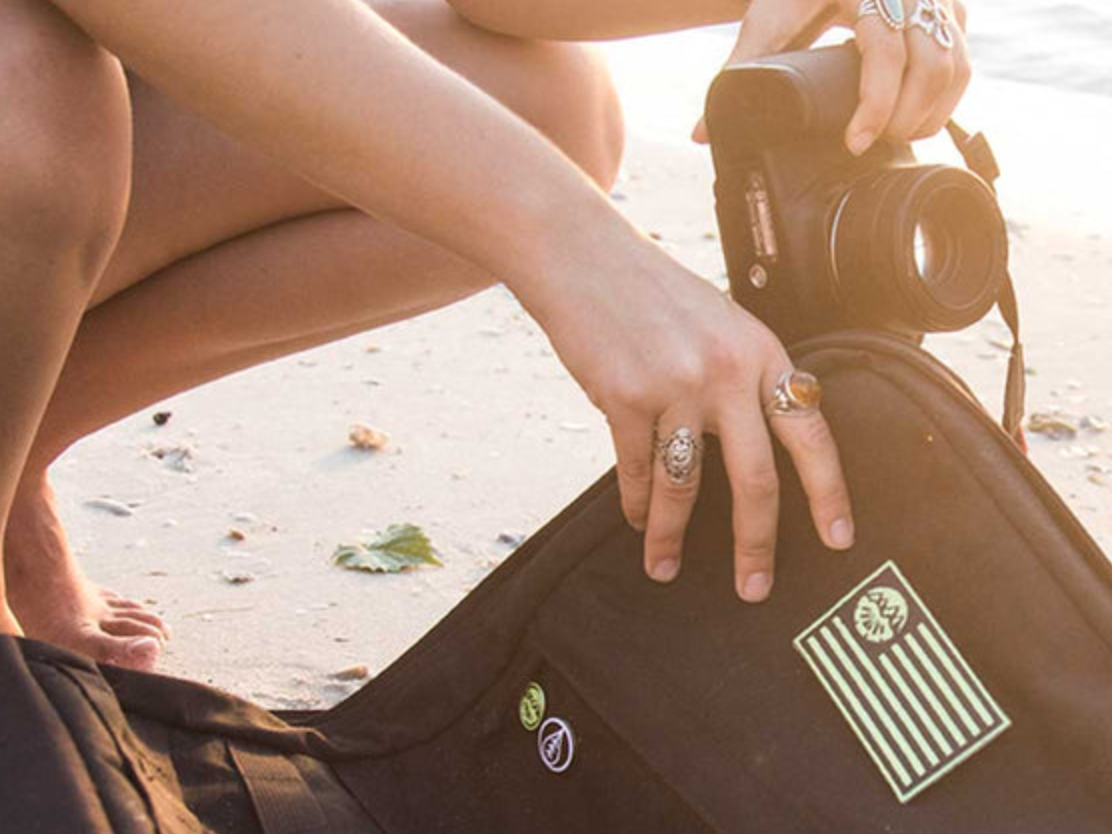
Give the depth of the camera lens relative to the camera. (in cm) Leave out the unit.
110.1

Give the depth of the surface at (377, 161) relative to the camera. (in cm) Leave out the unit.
110.1

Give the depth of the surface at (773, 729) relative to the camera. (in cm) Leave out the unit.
107.8

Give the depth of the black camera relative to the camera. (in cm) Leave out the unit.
111.0

